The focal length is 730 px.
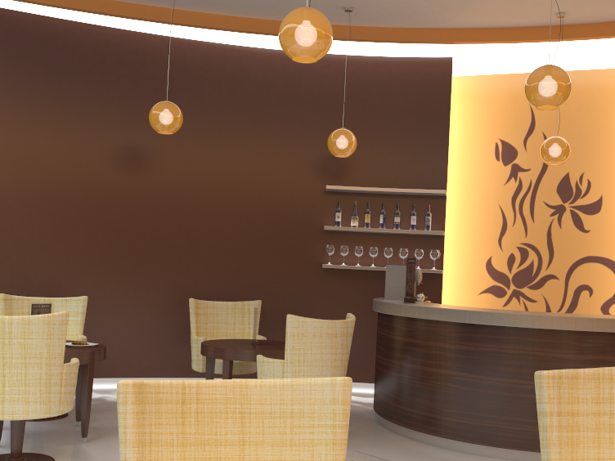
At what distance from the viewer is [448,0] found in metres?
7.04

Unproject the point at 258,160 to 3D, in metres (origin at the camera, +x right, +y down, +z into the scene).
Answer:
(-0.55, -0.78, 8.16)

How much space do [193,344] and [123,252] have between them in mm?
1555

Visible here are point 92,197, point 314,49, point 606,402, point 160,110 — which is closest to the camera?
point 606,402

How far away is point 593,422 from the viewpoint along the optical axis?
3.00 meters

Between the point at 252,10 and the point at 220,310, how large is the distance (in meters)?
3.11

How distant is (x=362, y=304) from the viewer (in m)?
8.14

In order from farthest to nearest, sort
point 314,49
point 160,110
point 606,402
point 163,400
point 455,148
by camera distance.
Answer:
1. point 455,148
2. point 160,110
3. point 314,49
4. point 606,402
5. point 163,400

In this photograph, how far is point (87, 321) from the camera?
24.9 feet

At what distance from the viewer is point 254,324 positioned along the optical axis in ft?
20.6

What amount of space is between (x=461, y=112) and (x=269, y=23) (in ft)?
8.58

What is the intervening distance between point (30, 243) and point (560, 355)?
5.19 m

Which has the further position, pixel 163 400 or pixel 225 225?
pixel 225 225

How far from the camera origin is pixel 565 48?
25.9ft

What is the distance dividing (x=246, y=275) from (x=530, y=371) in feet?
12.1

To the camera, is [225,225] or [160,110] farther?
[225,225]

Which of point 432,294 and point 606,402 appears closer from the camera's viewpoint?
point 606,402

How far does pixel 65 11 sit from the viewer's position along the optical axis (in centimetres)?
762

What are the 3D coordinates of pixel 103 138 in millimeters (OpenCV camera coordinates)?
(-2143, -964, 7720)

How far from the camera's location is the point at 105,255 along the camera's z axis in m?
7.69

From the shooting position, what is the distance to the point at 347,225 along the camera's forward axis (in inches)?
323

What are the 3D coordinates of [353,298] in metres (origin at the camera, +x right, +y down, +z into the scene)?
(0.52, 0.77, 8.15)

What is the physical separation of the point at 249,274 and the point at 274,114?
1821mm
